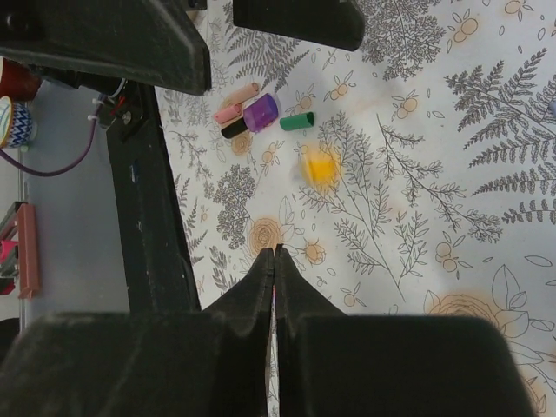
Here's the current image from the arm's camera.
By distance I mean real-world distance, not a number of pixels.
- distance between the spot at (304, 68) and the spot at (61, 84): 368 mm
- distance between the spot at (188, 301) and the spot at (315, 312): 323 mm
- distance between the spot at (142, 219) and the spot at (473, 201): 387 mm
